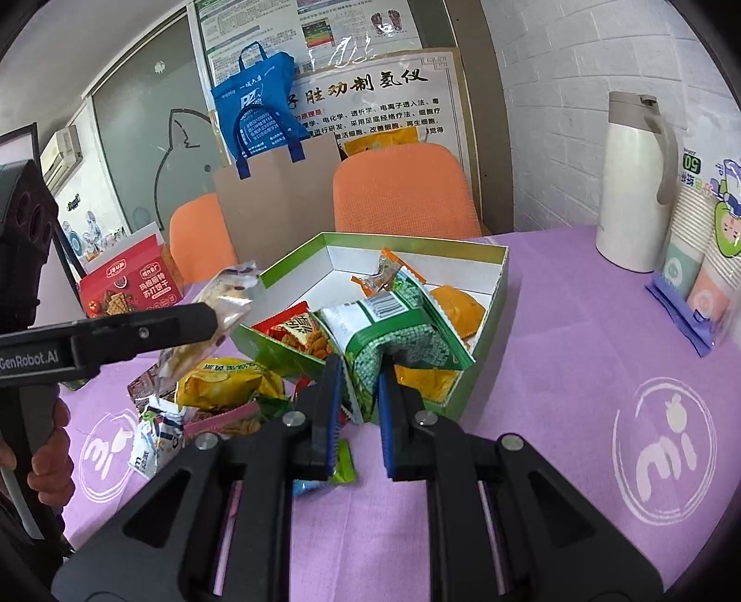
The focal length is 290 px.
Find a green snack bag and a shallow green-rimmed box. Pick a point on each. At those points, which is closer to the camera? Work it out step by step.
Green snack bag: at (402, 322), depth ~ 11.2 cm
Shallow green-rimmed box: at (315, 274), depth ~ 43.5 cm
Compare the depths: 11.2 < 43.5
Closer: green snack bag
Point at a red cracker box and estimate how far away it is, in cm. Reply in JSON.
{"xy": [137, 281], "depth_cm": 45.3}
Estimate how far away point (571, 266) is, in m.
0.324
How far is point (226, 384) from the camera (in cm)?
23.0
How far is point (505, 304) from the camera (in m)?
0.302
